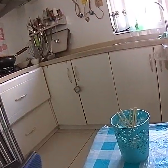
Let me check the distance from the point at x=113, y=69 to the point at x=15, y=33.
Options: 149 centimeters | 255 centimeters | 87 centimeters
149 centimeters

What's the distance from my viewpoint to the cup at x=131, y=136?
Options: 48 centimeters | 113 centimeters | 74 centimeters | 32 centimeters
48 centimeters

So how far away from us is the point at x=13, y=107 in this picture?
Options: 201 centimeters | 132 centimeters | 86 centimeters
132 centimeters

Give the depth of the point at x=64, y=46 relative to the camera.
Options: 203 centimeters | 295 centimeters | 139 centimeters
203 centimeters

